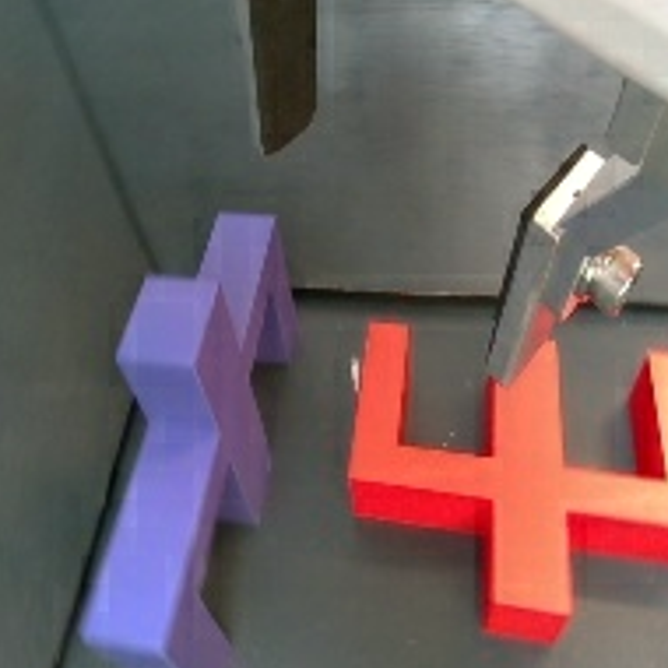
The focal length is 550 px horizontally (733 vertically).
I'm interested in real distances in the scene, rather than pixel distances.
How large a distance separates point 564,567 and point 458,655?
0.054m

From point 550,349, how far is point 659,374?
1.96 inches

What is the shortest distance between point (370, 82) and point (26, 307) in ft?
0.663

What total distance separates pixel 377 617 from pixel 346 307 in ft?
0.450

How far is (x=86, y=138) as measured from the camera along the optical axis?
1.086ft

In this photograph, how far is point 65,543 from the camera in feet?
0.846

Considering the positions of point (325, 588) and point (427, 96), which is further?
point (427, 96)

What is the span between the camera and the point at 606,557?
0.246 m

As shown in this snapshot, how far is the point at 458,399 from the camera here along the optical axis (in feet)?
0.959

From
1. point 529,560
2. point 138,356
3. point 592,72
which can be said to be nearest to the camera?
point 138,356

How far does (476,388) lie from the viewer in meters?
0.294

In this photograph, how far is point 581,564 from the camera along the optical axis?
0.246 meters

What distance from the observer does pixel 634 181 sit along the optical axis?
92 mm

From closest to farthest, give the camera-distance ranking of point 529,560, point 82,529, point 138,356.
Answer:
point 138,356
point 529,560
point 82,529

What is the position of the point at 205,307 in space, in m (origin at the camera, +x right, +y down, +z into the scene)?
(-0.047, -0.007, 0.204)

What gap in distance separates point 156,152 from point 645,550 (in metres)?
0.306

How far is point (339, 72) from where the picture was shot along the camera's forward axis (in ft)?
1.027

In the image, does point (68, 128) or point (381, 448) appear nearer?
point (381, 448)

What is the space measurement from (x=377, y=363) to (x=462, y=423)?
0.053 m

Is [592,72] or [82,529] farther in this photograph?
[592,72]

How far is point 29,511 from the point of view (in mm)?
251

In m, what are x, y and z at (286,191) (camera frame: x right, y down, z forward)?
(-0.028, -0.063, 0.325)

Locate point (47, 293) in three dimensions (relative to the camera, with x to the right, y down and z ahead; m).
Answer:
(-0.148, -0.016, 0.287)
